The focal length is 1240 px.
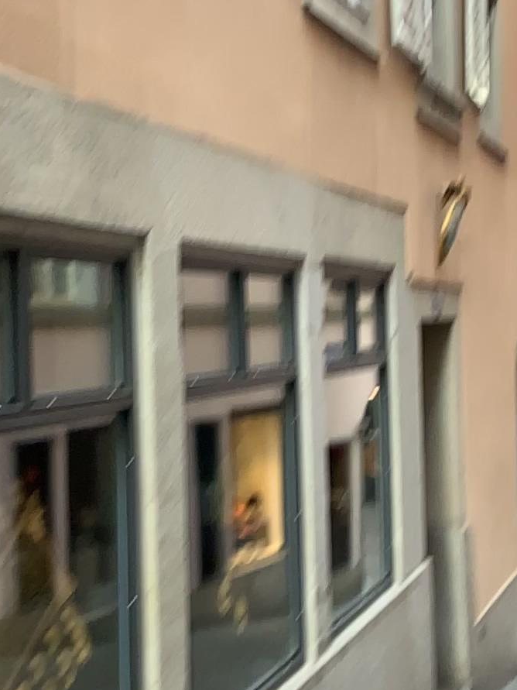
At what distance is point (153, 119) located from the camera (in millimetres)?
3801

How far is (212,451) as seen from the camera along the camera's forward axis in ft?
14.4

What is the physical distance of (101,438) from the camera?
3639mm

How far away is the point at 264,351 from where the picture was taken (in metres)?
4.69

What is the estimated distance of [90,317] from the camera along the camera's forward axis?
12.1ft

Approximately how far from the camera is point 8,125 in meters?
3.02

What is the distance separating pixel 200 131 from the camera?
4093mm

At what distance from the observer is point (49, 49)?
320 centimetres

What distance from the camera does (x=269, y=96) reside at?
15.2 feet
